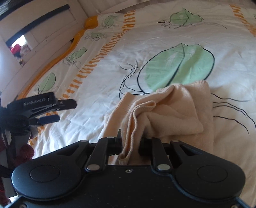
The real-world distance between point [77, 15] and point [222, 111] is approximately 134.1 centimeters.
The distance from the camera to point [102, 54] is 59.1 centimeters.
Looking through the camera, point [223, 80] is about 19.6 centimeters away.
For point [113, 118] versus point [222, 111], closer to the camera is point [222, 111].
Measured from the camera, point [84, 25] is 92.4 centimeters away.
The camera's distance to point [77, 15] comes out to 87.0 centimeters.
